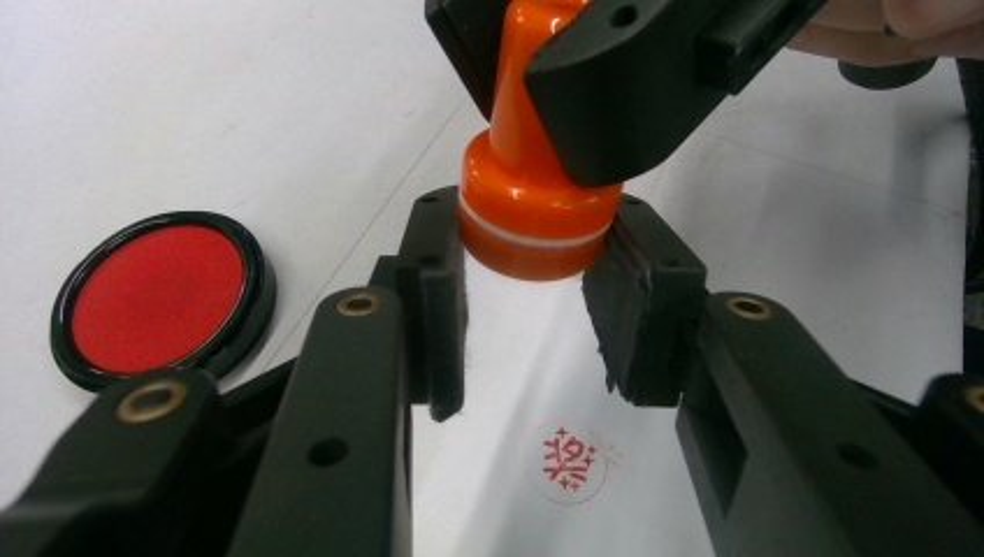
The red stamp has a width of 23 millimetres.
Of the orange cap and the red stamp, the lower depth value goes to the orange cap.
